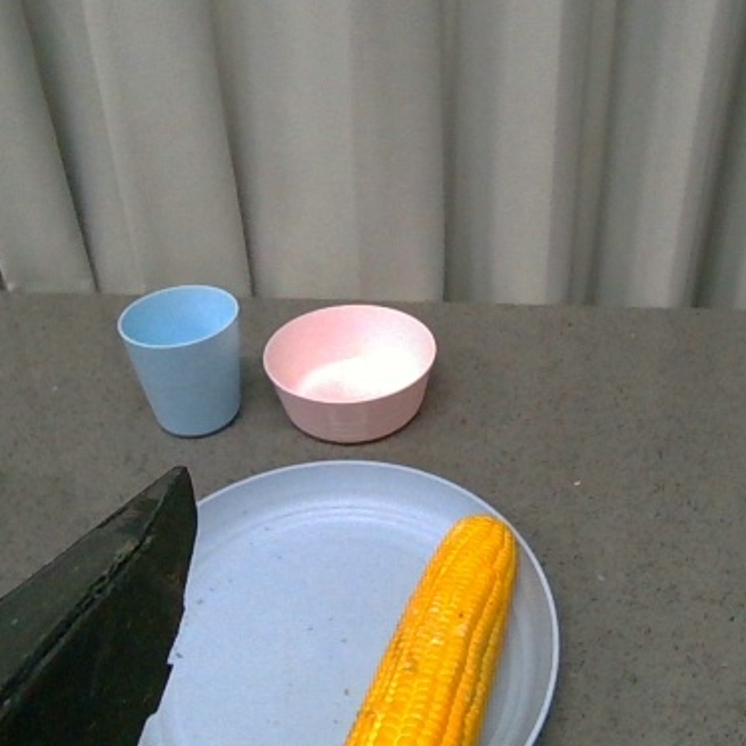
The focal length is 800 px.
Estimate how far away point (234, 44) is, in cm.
61.3
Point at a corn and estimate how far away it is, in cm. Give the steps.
Pixel: (437, 647)
Edges: (392, 639), (496, 674)
Apparent span = √((496 − 392)² + (674 − 639)²) = 110 px
True span ≈ 4.9 cm
Distance = focal length × true span ÷ apparent span = 800 × 4.9 ÷ 110 = 35.6 cm
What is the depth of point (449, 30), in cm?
61.4
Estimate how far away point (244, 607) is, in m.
0.419
